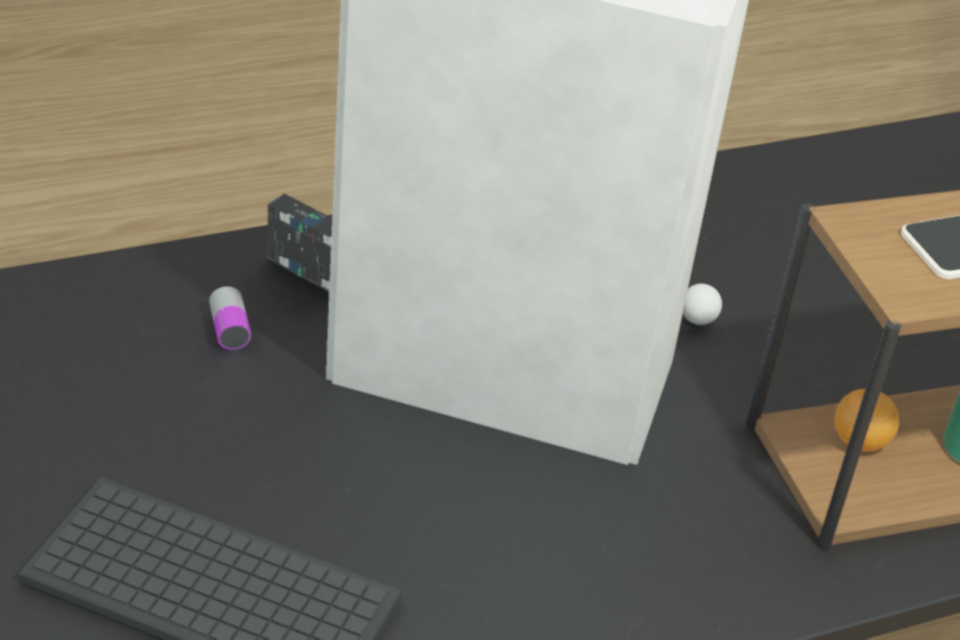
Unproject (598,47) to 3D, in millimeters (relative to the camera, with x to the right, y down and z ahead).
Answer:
(96, -220, 1377)

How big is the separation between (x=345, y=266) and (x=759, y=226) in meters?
0.580

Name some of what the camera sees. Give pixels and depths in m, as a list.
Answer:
- battery [230, 318]: 1.706 m

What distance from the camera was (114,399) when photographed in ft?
5.410

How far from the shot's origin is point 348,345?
65.22 inches

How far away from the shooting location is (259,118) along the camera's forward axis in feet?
12.135

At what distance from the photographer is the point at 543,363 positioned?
5.237 ft

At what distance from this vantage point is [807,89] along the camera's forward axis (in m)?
3.990

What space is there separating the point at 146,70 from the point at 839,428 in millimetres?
2506

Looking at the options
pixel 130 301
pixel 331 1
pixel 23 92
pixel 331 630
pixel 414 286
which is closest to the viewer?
pixel 331 630

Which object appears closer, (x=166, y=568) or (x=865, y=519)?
(x=166, y=568)

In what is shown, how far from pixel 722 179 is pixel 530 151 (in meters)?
0.622

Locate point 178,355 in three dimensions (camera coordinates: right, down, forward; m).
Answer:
(-0.301, 0.035, 1.706)

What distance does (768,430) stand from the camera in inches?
66.00

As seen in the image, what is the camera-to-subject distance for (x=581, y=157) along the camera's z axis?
1445mm

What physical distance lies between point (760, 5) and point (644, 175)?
2.976 m

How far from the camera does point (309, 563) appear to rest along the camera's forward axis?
1.492 metres

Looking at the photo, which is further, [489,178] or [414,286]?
[414,286]
